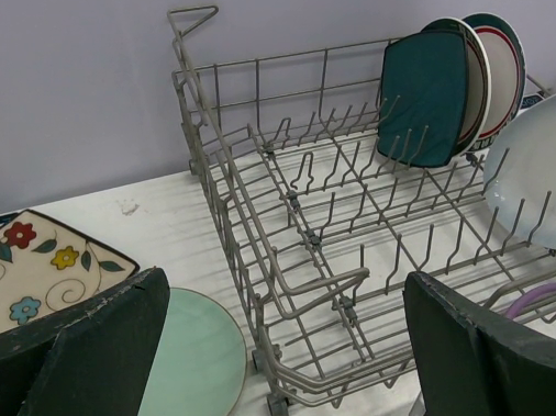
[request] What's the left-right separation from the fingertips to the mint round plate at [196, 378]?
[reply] Left: 4.3 inches.
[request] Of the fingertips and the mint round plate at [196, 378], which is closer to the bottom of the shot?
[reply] The mint round plate at [196, 378].
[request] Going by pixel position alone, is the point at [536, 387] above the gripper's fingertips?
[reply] No.
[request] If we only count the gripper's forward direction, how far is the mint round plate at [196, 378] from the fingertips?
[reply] Approximately 3.6 inches.
